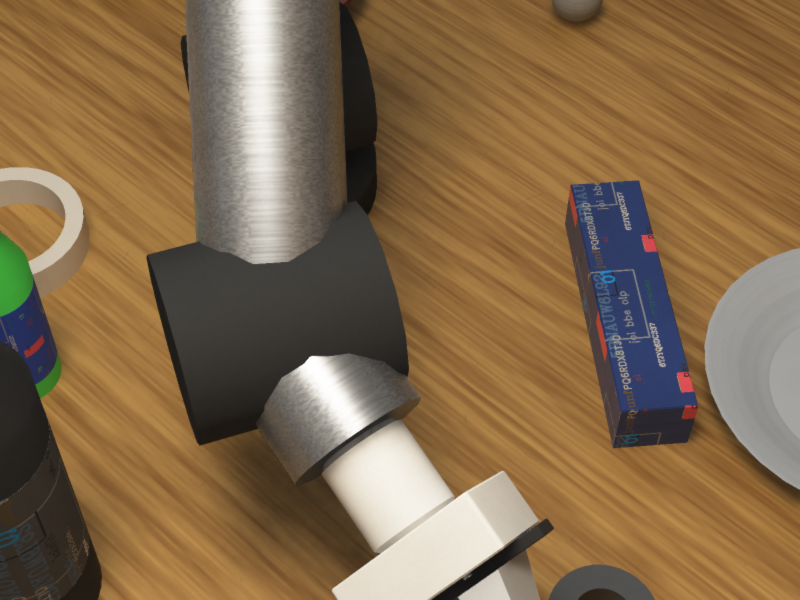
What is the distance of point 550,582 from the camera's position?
30.97 inches

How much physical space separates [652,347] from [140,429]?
1.020 feet

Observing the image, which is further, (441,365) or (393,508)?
(441,365)

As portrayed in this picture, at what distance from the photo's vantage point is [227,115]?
0.635 meters

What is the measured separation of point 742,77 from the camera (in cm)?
103.7

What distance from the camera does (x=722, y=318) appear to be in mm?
871

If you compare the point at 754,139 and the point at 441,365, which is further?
the point at 754,139

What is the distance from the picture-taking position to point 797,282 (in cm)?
89.8

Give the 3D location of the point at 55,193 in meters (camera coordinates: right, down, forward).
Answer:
(-0.229, -0.071, 0.933)

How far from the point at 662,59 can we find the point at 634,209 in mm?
195

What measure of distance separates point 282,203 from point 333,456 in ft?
0.387

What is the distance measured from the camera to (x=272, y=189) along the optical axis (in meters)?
0.634

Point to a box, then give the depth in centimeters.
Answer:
(629, 316), 85.0 centimeters

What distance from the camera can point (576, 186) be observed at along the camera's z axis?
0.915 meters

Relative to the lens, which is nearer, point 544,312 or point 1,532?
point 1,532

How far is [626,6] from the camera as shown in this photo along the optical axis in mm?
1085

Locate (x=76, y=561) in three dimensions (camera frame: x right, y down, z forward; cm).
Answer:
(-16.9, 13.7, 73.4)
